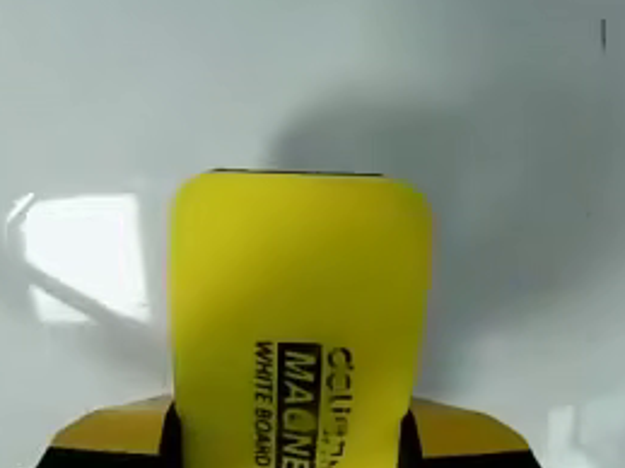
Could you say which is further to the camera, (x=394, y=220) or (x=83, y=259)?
(x=83, y=259)

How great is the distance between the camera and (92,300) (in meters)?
0.156

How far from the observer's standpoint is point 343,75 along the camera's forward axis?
14.4cm

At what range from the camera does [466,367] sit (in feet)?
0.542

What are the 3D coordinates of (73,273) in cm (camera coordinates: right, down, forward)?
(-7.8, 1.4, 15.4)

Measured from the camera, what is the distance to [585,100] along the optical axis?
147mm

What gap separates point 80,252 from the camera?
152mm

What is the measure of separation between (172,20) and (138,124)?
33 millimetres

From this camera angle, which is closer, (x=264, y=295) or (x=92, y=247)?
(x=264, y=295)

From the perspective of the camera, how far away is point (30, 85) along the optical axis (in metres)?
0.140

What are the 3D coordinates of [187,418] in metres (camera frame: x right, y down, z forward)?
(-0.024, 0.036, 0.091)

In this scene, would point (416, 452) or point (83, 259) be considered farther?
point (83, 259)

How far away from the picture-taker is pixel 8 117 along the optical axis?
0.466ft

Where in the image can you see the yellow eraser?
(298, 346)

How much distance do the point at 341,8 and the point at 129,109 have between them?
71 millimetres

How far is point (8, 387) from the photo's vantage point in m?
0.163

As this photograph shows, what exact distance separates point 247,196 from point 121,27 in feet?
0.291
